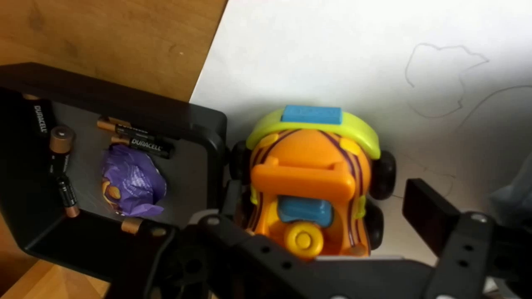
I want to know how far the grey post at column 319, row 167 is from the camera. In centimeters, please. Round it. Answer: This image doesn't seem to have a grey post in it.
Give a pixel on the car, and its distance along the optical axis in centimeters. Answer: column 309, row 162, 14 cm
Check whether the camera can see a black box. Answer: yes
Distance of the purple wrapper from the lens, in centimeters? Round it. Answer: It's roughly 22 cm from the lens.
